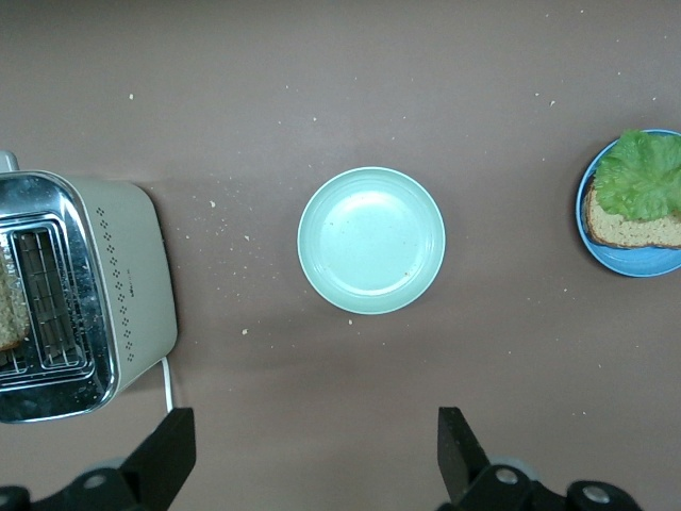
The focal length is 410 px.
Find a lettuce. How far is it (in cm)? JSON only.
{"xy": [636, 176], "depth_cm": 54.0}
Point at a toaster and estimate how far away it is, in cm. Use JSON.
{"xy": [86, 263], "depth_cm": 39.7}
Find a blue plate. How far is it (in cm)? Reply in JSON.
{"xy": [649, 261], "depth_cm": 57.5}
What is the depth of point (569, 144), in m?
0.57
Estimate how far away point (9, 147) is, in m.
0.56
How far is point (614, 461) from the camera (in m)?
0.62
